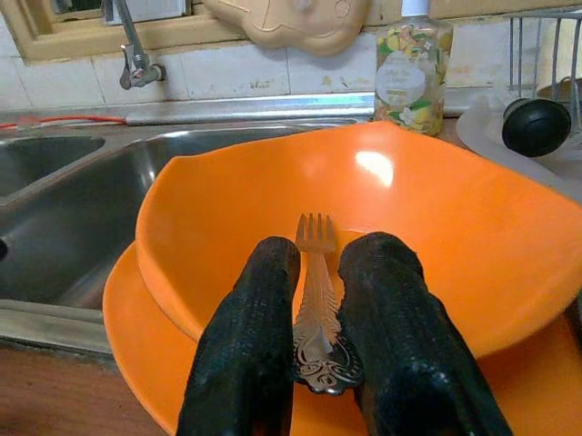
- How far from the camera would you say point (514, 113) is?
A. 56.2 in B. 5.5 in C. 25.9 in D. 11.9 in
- D
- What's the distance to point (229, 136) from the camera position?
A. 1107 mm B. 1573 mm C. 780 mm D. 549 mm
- D
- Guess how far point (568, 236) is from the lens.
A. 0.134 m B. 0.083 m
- A
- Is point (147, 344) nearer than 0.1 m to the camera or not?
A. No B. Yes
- A
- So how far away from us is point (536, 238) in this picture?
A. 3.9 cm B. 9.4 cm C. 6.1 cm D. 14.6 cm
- D
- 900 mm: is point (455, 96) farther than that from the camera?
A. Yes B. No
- B
